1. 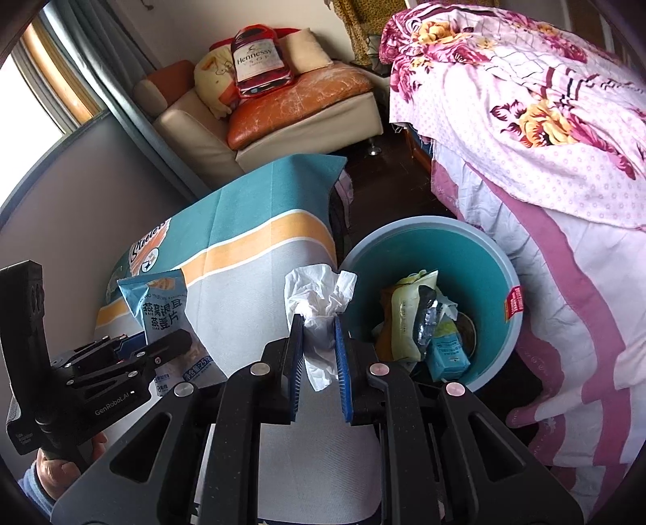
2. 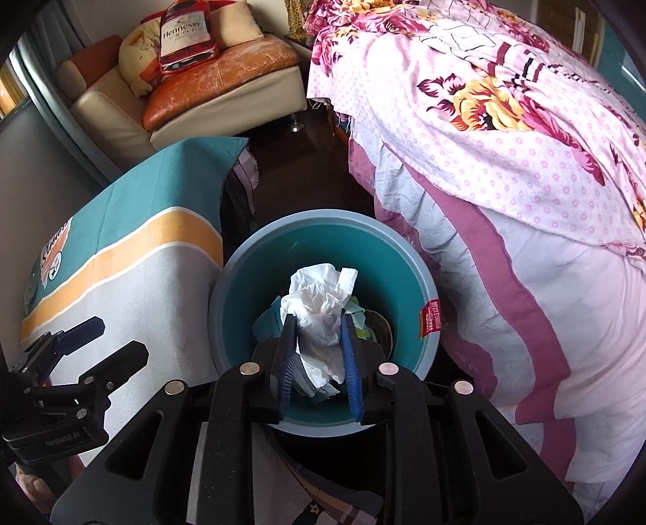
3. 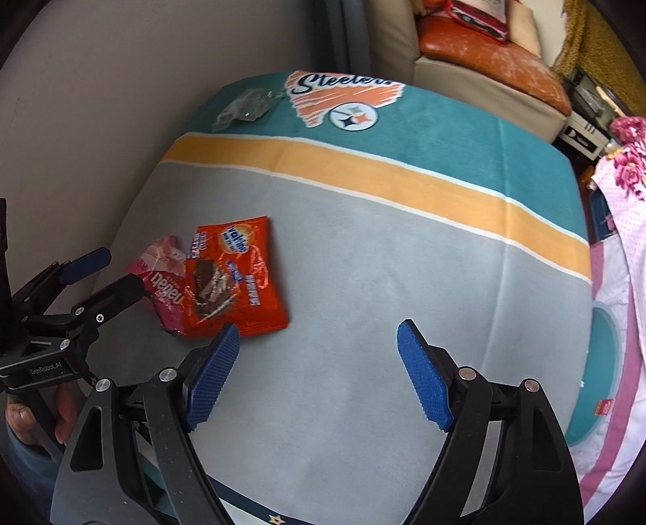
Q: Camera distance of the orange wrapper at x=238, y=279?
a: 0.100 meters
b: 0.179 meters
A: b
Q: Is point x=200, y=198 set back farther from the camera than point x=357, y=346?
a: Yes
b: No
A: a
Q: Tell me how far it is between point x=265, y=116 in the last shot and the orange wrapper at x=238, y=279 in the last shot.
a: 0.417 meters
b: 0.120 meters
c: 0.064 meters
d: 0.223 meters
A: d
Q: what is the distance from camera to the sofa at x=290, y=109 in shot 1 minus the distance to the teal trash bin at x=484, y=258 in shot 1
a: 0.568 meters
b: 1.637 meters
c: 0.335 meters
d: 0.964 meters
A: a
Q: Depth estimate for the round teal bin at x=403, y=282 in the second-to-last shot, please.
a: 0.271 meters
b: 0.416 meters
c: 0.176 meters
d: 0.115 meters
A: a
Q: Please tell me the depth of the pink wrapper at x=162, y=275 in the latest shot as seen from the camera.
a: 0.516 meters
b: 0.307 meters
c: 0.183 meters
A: c
